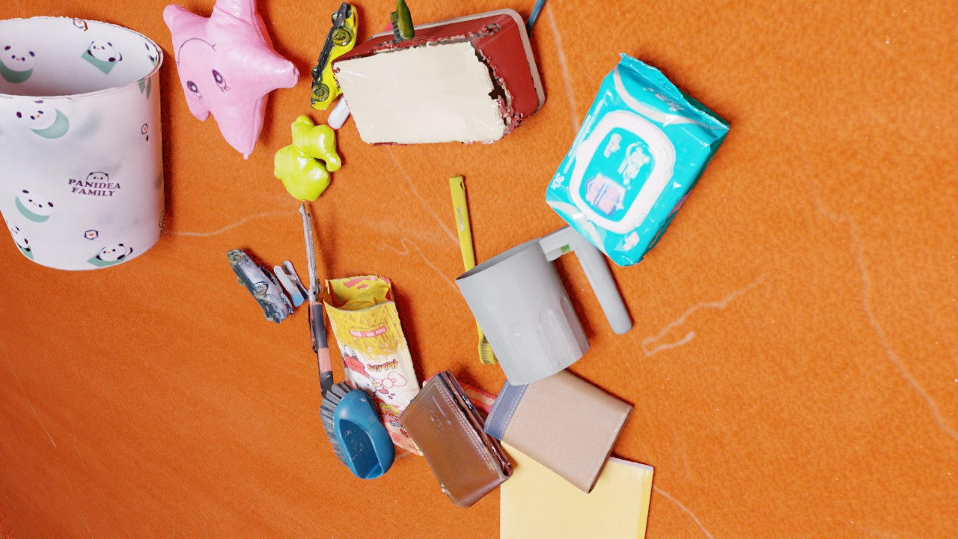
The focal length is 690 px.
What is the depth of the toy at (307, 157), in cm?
73.6
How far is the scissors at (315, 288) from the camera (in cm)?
77.4
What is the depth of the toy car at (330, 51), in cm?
64.9
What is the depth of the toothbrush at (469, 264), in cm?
65.4
